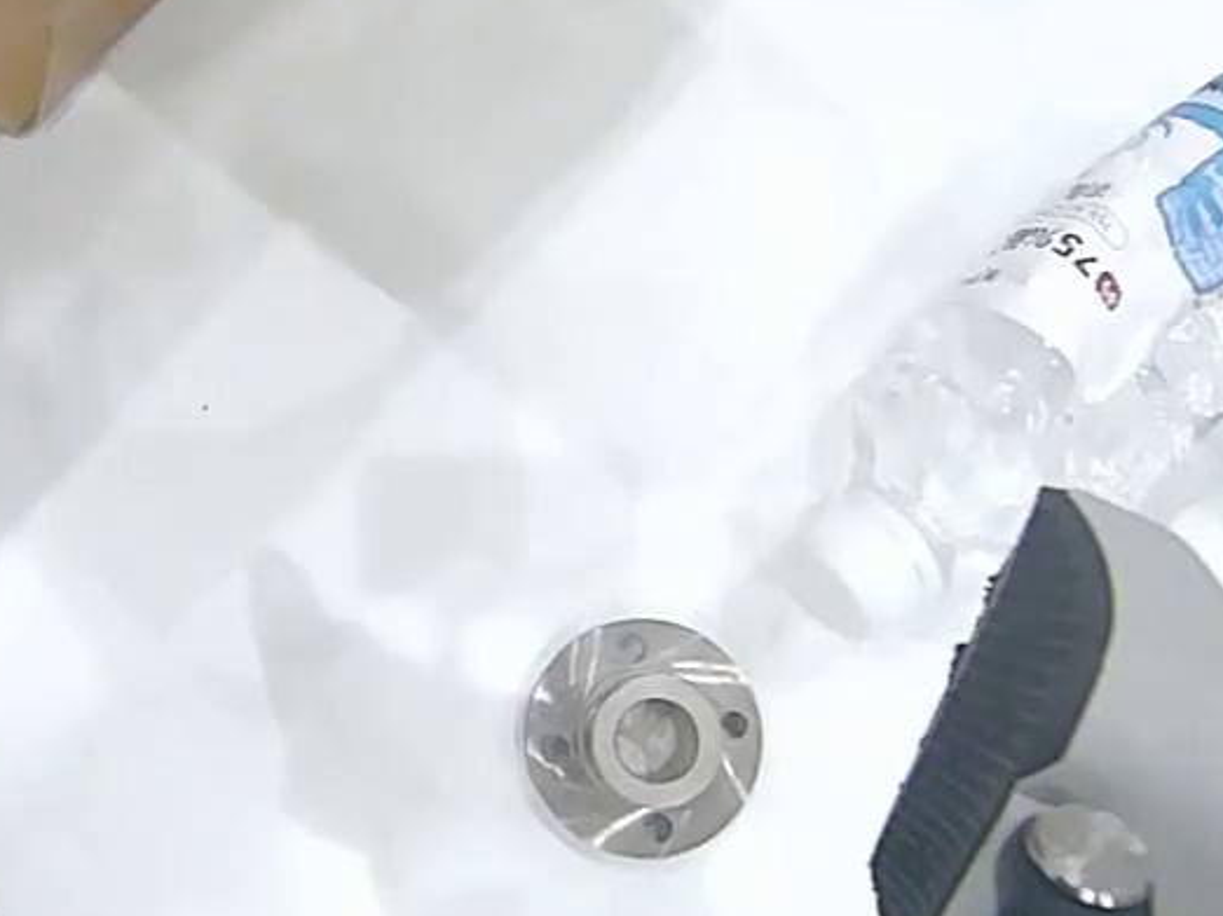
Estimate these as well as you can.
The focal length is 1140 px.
Query: Which half of the picture (left or right) would you mask so that the bottle located at (x=1200, y=279) stays visible?
Result: Left.
Query: Suppose the round metal flange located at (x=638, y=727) is dragged straight away from the bottle located at (x=1200, y=279). Which way does it move in the camera's view, right or left?
Result: Left.
